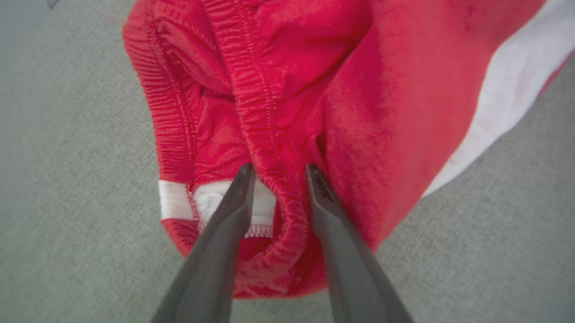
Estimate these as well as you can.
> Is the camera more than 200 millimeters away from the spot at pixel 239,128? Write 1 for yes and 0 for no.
0
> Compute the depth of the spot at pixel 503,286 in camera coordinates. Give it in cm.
10.4 centimeters.
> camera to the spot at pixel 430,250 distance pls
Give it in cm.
10.7 centimeters.
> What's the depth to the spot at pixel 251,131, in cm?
10.2 centimeters.
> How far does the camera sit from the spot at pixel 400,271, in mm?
107 millimeters.
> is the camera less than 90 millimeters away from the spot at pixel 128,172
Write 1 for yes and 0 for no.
0
